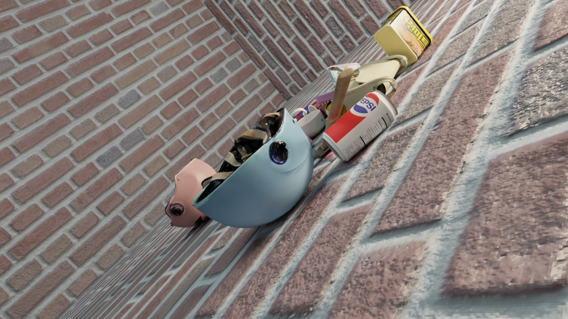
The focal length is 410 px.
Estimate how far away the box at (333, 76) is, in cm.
121.9
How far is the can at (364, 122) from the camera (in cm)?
75.4
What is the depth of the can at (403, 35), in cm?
108.2
